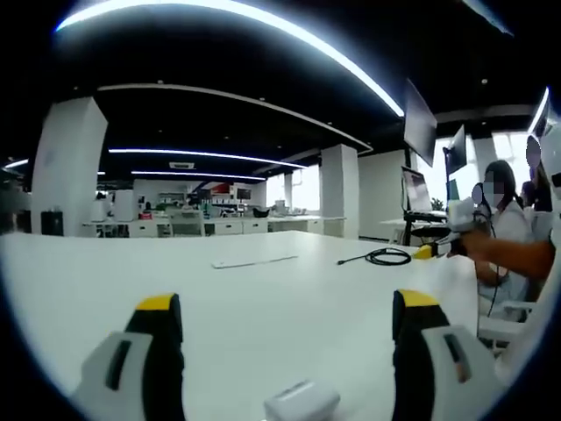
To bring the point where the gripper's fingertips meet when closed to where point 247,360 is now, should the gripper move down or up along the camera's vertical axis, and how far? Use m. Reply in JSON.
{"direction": "down", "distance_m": 0.121}

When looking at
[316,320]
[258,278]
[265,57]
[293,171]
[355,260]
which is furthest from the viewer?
[293,171]

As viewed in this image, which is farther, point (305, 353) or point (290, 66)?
point (290, 66)

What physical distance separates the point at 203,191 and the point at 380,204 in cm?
550.2

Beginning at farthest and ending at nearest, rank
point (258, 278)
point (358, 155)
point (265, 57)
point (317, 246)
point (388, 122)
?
point (358, 155), point (388, 122), point (265, 57), point (317, 246), point (258, 278)

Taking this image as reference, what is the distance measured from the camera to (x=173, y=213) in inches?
73.60

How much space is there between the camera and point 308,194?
6034 millimetres

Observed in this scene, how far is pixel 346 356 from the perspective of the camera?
154 mm

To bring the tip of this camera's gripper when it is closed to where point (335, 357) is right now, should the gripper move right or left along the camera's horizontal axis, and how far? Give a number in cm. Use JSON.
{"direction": "right", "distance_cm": 6.1}

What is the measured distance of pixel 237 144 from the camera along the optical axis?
4.648m

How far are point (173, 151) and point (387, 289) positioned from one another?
538.6 cm

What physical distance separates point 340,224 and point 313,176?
7.313ft

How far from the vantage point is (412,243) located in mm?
1776

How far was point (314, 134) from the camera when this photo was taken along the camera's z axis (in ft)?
13.992

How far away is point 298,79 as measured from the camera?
2.314 metres

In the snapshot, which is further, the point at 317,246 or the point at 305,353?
the point at 317,246

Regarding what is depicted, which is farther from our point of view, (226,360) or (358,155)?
(358,155)

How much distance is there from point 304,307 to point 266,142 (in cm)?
482.0

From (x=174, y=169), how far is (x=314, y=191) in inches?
190.91

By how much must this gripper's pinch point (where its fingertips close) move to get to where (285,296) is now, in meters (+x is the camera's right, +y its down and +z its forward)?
(0.005, 0.120, 0.212)

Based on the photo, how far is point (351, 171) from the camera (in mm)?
4570

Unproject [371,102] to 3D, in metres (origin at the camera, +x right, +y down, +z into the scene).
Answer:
(1.607, -1.982, 2.720)

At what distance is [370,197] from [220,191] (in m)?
4.777

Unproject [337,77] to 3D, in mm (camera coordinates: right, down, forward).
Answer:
(816, -2005, 2201)

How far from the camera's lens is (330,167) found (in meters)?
4.762

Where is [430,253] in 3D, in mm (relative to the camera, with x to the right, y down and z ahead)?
(306, 93, 288)

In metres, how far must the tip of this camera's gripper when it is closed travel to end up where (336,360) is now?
0.138
